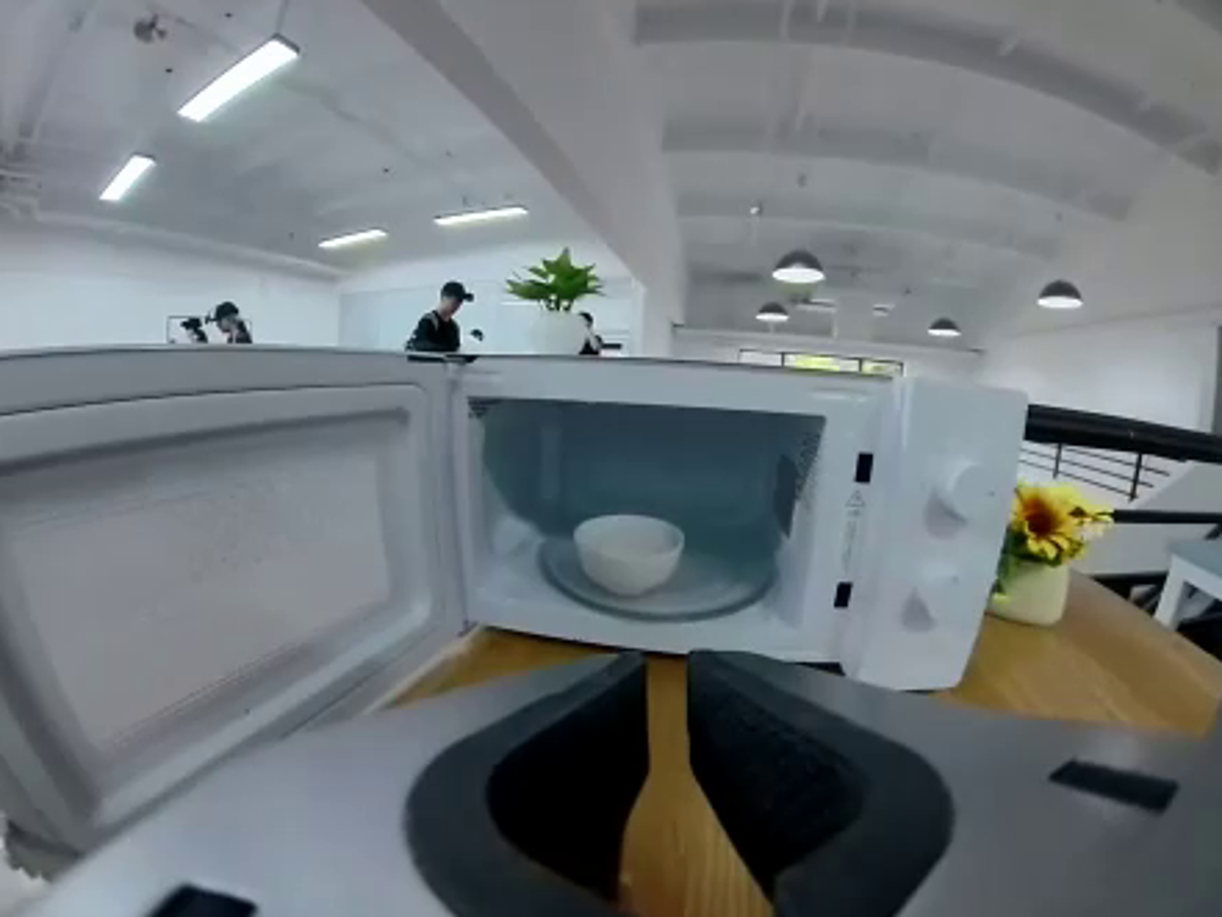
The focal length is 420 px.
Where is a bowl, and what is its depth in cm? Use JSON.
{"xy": [627, 552], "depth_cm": 38.3}
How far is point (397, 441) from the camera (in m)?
0.265
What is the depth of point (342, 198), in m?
3.577
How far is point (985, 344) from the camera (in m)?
5.378
